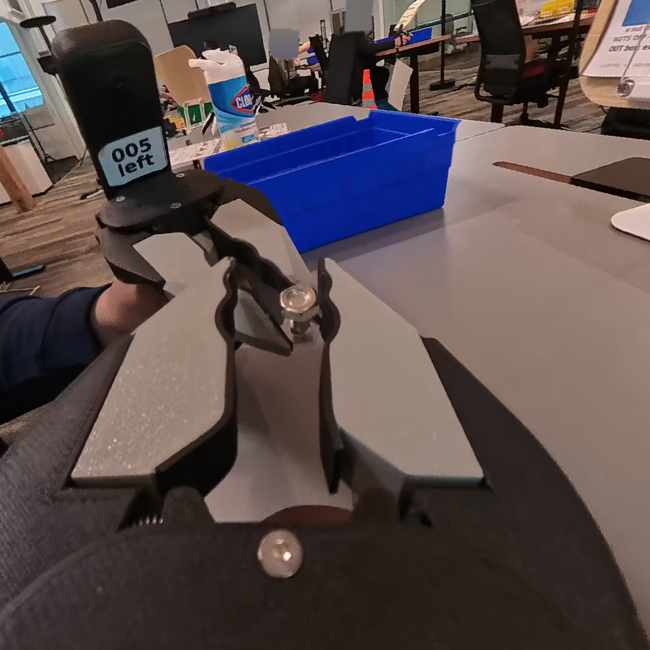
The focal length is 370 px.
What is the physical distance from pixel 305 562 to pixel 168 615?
0.057 ft

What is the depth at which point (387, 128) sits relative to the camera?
1.817 ft

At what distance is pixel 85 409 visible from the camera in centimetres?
7.0

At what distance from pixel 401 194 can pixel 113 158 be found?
0.34 m

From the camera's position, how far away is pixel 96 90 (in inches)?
6.28

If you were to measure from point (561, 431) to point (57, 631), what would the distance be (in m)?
0.25

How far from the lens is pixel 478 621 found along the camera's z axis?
50 mm

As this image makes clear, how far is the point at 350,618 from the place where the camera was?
0.156 ft

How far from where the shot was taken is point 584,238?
1.266 feet

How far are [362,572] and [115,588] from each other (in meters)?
0.03

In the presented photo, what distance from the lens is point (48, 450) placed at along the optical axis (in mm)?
63

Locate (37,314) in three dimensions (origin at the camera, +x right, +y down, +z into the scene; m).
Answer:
(-0.263, -0.012, 0.306)

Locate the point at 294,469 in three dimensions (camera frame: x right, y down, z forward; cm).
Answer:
(-2.1, 8.4, 23.1)

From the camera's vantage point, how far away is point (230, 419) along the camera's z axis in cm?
7.3

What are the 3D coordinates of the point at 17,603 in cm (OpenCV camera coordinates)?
(-3.8, 3.3, 4.4)

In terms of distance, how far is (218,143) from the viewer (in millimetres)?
1207

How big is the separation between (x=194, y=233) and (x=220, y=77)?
25.97 inches

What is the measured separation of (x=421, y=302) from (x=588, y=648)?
0.30 m
